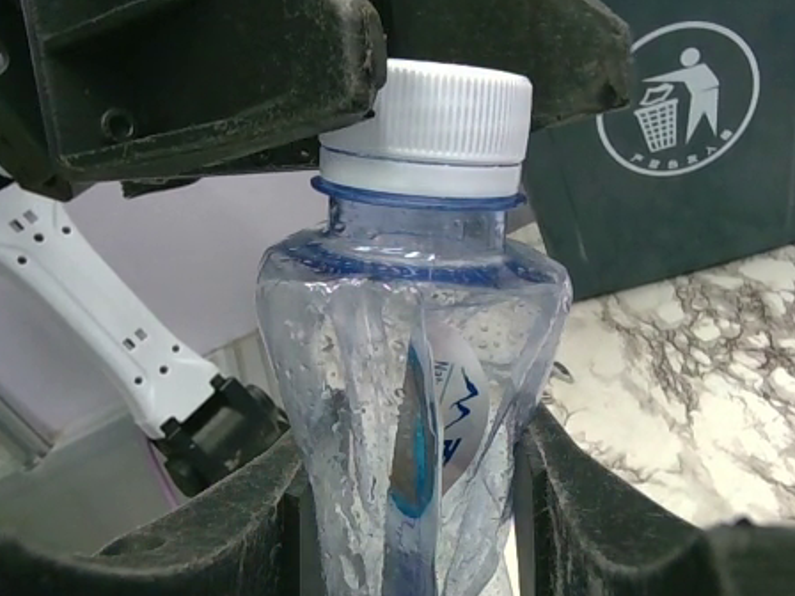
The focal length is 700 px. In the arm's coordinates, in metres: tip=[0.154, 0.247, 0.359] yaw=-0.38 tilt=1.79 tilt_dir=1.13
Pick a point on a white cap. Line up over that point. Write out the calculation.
White cap: at (446, 133)
Spot straight below the gripper: (437, 408)
Offset right in the image ≈ 0.022 m
Offset up in the image ≈ -0.016 m (measured parallel to the ground, though from here the point appears above the landing spot)
Image right, in the arm's axes = (cos(yaw), sin(yaw)) = (cos(-0.38), sin(-0.38)) = (0.929, -0.371)
Image up, in the arm's axes = (-sin(yaw), cos(yaw)) = (0.371, 0.929)
Move = offset right * image right + offset up * image up = 0.022 * (0.929, -0.371) + (-0.016) * (0.371, 0.929) = (0.015, -0.023) m
Target = tip + move = (0.154, 0.247) + (0.015, -0.023) = (0.169, 0.224) m
Distance to move = sqrt(0.015^2 + (-0.023)^2) = 0.027 m
Lined up to begin with (within 0.02 m)? 0.027 >= 0.02, so no
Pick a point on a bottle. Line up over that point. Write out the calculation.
Bottle: at (410, 325)
Spot straight below the gripper: (437, 408)
Offset right in the image ≈ 0.010 m (measured parallel to the ground, though from here the point appears left of the landing spot)
Offset up in the image ≈ -0.027 m (measured parallel to the ground, though from here the point appears above the landing spot)
Image right, in the arm's axes = (cos(yaw), sin(yaw)) = (cos(-0.38), sin(-0.38)) = (0.929, -0.371)
Image up, in the arm's axes = (-sin(yaw), cos(yaw)) = (0.371, 0.929)
Move = offset right * image right + offset up * image up = 0.010 * (0.929, -0.371) + (-0.027) * (0.371, 0.929) = (-0.001, -0.029) m
Target = tip + move = (0.154, 0.247) + (-0.001, -0.029) = (0.153, 0.218) m
Distance to move = sqrt((-0.001)^2 + (-0.029)^2) = 0.029 m
Lined up to begin with (within 0.02 m)? 0.029 >= 0.02, so no
